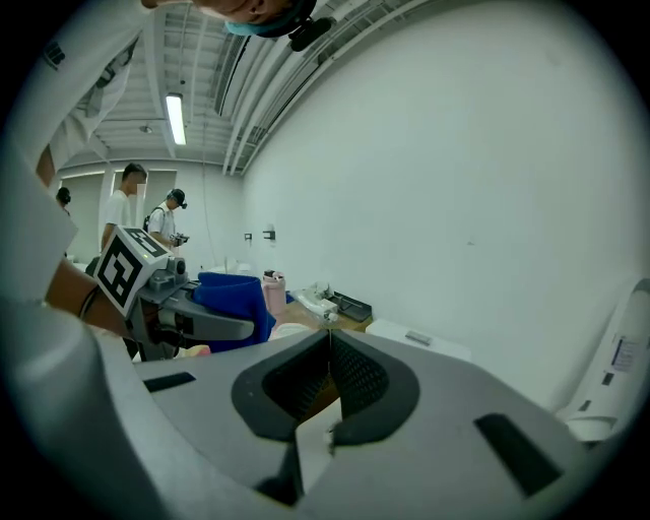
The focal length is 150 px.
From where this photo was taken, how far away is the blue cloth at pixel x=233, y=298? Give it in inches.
5.5 inches
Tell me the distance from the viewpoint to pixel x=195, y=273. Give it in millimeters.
2789 millimeters
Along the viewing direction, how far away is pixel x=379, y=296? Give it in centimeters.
72.7 centimeters
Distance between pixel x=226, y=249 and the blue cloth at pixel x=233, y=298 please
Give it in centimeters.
378.7 centimeters
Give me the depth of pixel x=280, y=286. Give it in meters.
0.602 meters
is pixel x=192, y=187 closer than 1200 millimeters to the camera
No
